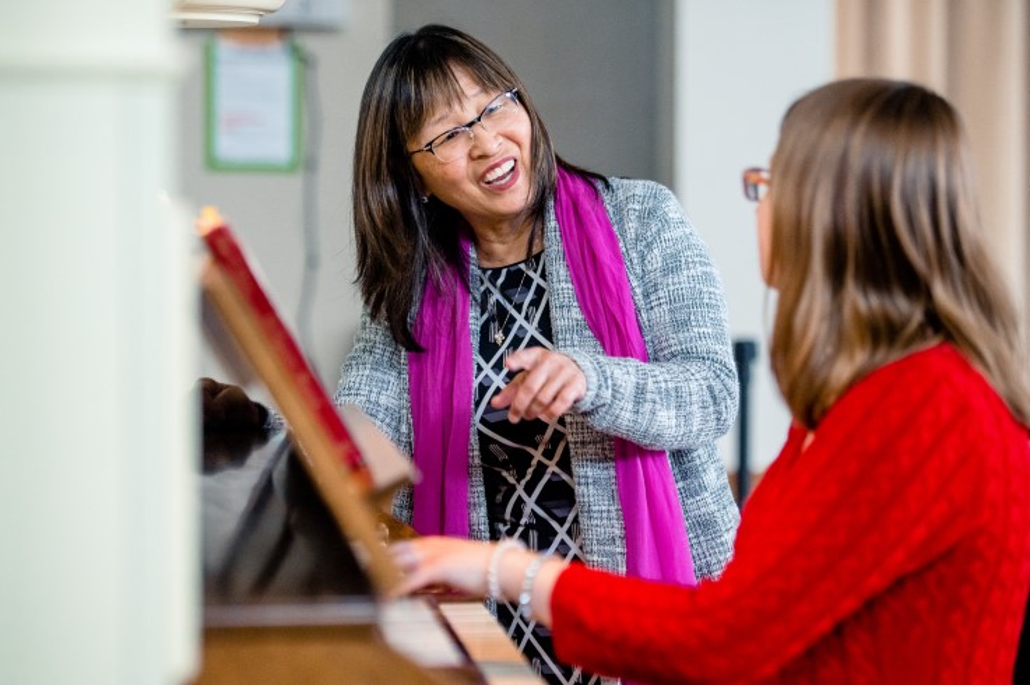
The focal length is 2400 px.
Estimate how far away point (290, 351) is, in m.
1.99
